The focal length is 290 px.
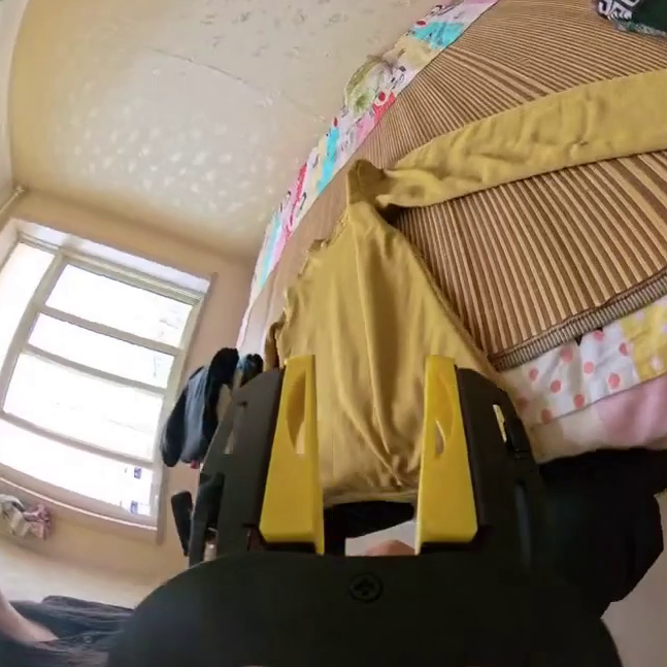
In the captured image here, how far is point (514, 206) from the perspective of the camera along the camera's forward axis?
21.5cm

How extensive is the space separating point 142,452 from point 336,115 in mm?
2197

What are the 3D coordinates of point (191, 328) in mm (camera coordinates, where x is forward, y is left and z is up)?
(1924, 1006, 53)

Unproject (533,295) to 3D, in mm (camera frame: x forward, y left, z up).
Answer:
(177, -144, 31)

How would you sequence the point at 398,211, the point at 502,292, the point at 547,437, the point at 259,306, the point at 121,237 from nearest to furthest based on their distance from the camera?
1. the point at 547,437
2. the point at 502,292
3. the point at 398,211
4. the point at 259,306
5. the point at 121,237

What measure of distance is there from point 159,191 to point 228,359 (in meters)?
1.606

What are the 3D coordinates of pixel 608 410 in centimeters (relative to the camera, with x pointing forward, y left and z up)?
(11.4, -15.9, -4.1)

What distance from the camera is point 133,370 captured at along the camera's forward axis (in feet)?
5.580

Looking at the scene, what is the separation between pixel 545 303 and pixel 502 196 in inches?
5.16

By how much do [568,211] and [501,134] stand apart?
0.160 metres

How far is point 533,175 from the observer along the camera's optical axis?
0.204m

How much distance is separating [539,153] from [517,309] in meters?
0.166

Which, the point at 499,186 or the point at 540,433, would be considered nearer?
the point at 540,433

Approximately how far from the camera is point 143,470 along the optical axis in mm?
1451

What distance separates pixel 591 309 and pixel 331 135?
4.629ft

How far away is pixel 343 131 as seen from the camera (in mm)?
1031

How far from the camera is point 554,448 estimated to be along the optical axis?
142 mm

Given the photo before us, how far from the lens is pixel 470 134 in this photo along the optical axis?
0.298m

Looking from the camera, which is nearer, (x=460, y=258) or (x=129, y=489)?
(x=460, y=258)

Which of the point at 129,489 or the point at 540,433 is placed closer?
the point at 540,433

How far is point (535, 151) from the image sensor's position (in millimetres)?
205

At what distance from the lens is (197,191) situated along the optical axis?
1675 mm

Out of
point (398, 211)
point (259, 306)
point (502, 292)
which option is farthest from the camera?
point (259, 306)
